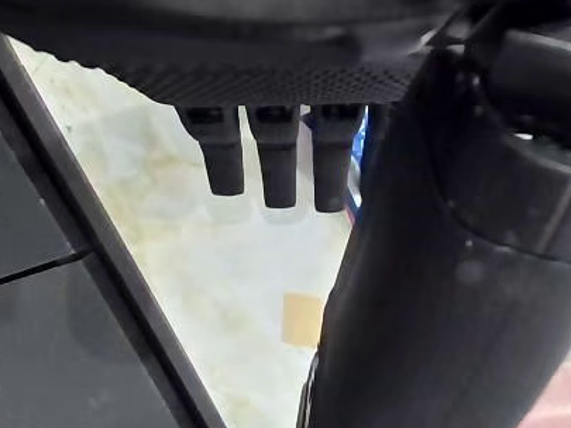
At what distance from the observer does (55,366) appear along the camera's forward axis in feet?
1.155

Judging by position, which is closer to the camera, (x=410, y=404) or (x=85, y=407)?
(x=410, y=404)

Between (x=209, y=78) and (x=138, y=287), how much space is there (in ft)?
0.786

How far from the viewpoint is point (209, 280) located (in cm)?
27.3

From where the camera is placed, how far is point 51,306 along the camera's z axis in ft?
1.072

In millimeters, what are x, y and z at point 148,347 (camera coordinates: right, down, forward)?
(-95, 94, 312)

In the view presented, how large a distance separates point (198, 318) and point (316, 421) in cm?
22.4

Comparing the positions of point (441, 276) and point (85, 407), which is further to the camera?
point (85, 407)

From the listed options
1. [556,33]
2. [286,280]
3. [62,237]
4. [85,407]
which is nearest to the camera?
[556,33]

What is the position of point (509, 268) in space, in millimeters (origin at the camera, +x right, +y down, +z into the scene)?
(26, 6, 46)

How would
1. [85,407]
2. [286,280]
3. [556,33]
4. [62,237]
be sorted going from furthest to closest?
[85,407] > [62,237] > [286,280] > [556,33]

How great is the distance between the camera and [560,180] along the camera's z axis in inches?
1.59

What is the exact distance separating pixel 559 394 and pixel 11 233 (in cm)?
82.5

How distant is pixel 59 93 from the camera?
0.841ft

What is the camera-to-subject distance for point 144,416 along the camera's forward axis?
13.44 inches

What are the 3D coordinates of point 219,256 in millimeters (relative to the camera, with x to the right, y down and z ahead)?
(-39, 26, 263)

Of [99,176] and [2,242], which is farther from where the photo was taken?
[2,242]

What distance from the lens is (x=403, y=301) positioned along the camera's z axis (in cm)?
5.5

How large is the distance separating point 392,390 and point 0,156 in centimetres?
30.2

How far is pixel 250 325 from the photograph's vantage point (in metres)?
0.275

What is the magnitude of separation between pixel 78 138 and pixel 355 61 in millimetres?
244

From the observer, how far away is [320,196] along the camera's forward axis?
5.83 inches

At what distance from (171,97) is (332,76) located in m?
0.034
